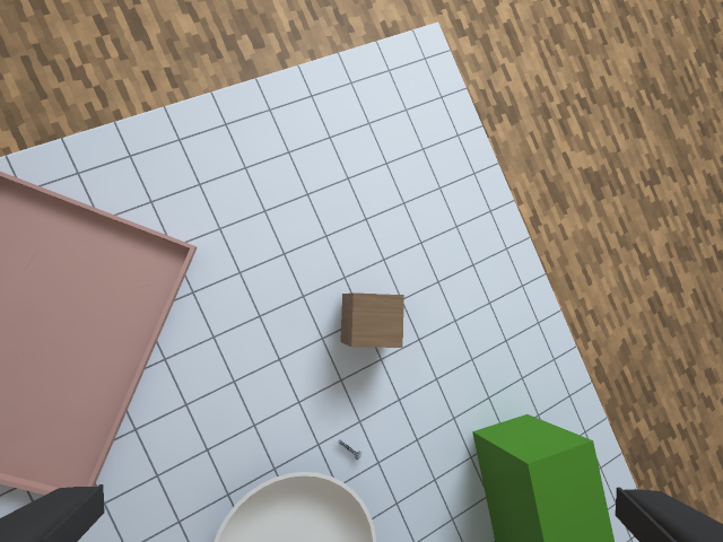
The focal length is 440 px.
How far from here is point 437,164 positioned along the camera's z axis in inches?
15.79

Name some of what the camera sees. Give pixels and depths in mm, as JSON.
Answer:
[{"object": "bolt", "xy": [350, 449], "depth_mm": 359}, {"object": "block", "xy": [541, 483], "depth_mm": 315}, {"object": "tray", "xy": [73, 330], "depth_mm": 317}, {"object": "cube", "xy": [372, 320], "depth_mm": 334}]

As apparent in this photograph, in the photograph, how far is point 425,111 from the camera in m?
0.402

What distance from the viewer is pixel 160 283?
33.4 cm

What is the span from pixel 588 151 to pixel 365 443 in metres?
1.571

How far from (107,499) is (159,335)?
0.121m

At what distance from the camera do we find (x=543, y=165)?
1.532m

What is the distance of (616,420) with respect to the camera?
5.032 feet

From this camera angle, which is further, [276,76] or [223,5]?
[223,5]

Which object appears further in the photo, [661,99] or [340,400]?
[661,99]

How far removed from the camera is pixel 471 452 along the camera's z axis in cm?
39.0

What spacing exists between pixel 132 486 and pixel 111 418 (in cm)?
5.3

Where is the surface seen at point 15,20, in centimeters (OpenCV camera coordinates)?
(-91.4, -66.0, 115.8)

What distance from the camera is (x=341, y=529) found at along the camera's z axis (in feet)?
1.155

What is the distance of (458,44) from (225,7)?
75.1 centimetres

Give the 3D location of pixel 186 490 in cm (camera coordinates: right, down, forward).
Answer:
(-13.2, 16.6, 33.1)

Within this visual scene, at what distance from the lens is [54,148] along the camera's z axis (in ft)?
1.066

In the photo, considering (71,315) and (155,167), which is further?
(155,167)
